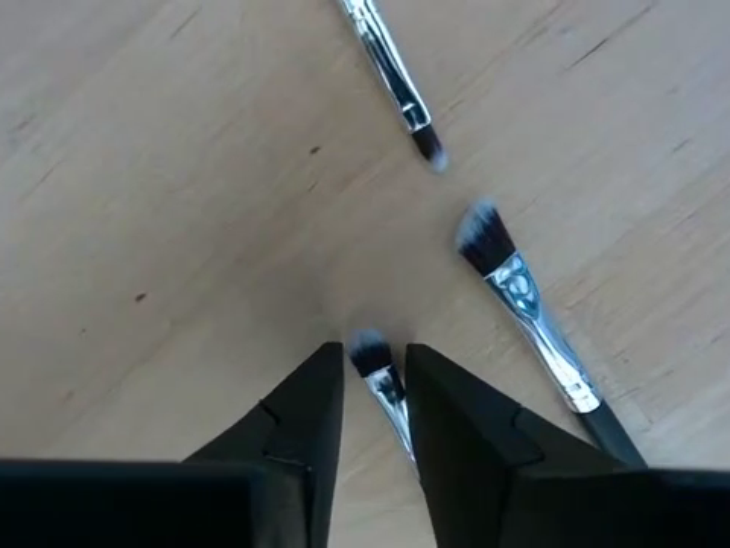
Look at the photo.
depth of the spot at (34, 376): 8.5 cm
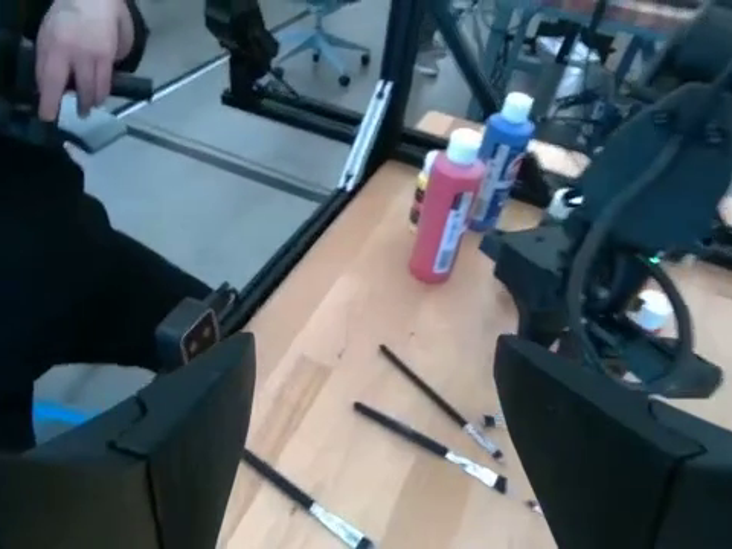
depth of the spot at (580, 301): 29.8 cm
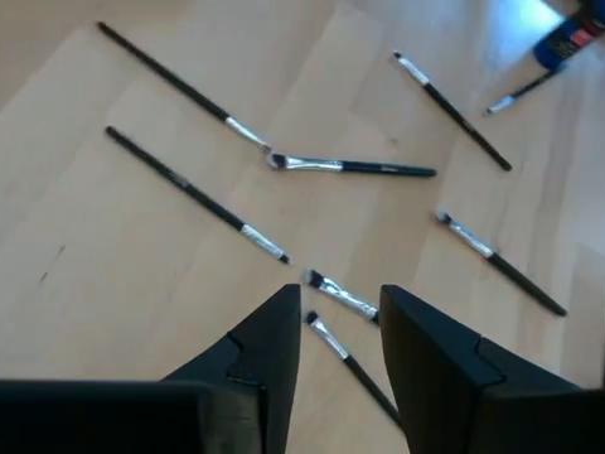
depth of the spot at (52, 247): 22.5 cm
